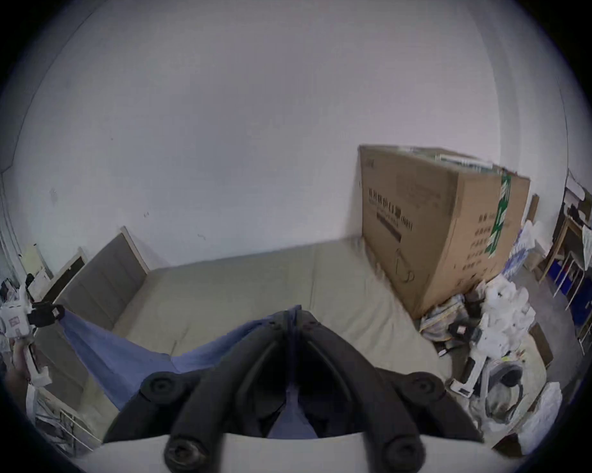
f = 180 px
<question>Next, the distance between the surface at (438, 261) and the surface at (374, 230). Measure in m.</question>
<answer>0.454 meters</answer>
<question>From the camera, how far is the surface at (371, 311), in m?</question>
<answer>0.584 meters</answer>
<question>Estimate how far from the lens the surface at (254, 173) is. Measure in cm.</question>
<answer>82.9 centimeters</answer>
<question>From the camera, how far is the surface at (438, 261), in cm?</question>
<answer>39.0 centimeters</answer>
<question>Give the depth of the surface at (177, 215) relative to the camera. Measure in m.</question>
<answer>0.895 meters</answer>
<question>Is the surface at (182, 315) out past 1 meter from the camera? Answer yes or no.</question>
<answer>no</answer>
